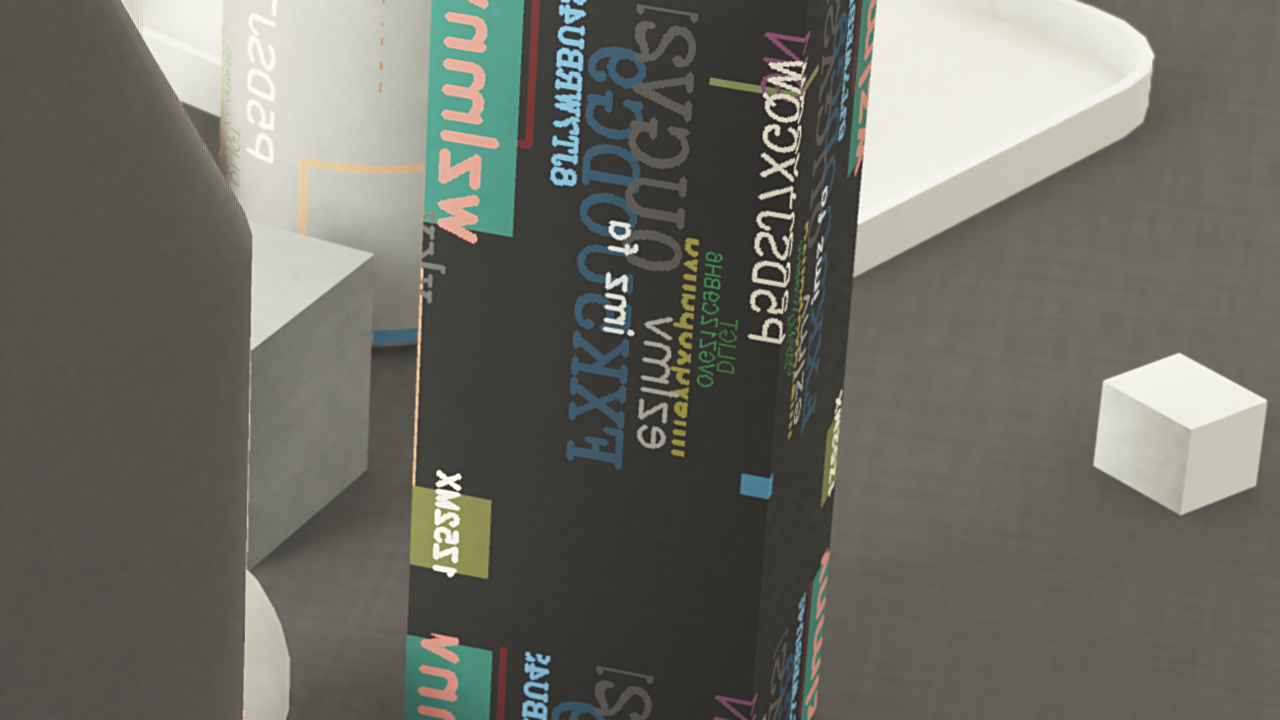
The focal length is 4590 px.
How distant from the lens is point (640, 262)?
2.878 feet

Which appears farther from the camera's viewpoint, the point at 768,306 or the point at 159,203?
the point at 768,306

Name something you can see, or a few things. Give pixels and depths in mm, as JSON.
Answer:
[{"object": "block", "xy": [1180, 433], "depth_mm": 1068}]

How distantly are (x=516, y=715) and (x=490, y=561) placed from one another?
0.035 m

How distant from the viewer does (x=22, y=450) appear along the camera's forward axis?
614 mm

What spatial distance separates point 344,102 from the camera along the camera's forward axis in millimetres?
1090

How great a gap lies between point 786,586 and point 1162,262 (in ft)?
0.974

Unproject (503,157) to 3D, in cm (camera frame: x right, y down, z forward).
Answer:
(-2.6, -3.9, 87.6)

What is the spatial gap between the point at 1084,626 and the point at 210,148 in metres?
0.314

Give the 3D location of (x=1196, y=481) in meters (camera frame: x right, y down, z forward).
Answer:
(0.130, 0.028, 1.074)

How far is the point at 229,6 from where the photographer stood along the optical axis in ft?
3.621

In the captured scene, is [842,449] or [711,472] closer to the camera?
[711,472]

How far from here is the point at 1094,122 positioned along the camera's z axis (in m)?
1.250

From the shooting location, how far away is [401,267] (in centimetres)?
111.1

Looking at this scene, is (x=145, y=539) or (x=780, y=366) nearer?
(x=145, y=539)

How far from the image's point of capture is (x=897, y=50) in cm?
130.2

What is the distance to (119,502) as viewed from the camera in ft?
2.054

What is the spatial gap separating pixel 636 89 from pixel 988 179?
36.6 centimetres
